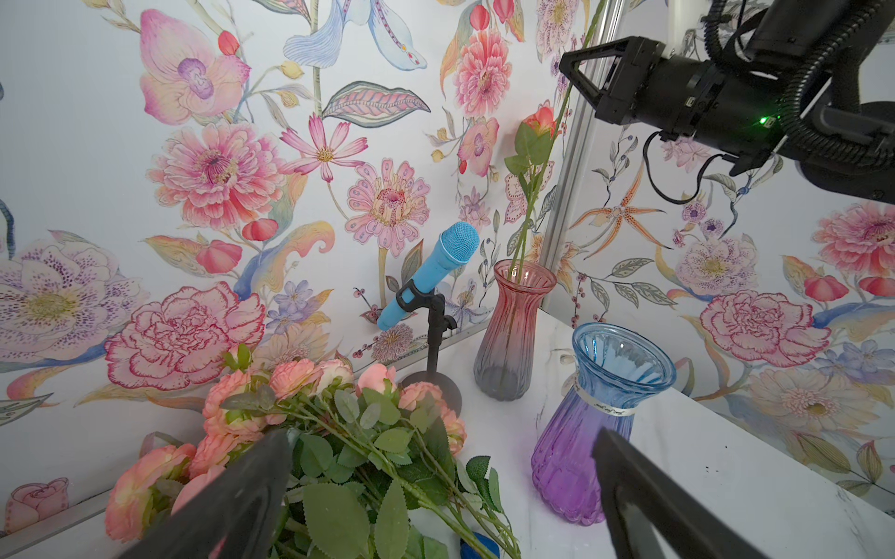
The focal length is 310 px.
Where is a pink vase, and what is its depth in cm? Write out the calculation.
Pixel: (501, 367)
Opposite edges: (499, 399), (528, 262)
Span in pixels = sqrt((528 - 499)^2 + (399 - 262)^2) = 140 px
Actual span: about 22.4 cm
Distance from the camera = focal length * actual span / span in pixels = 310 * 22.4 / 140 = 49.6 cm
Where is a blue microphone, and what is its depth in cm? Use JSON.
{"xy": [458, 241], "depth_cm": 38.3}
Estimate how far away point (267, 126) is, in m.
0.35
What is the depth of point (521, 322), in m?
0.49
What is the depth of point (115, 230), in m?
0.30
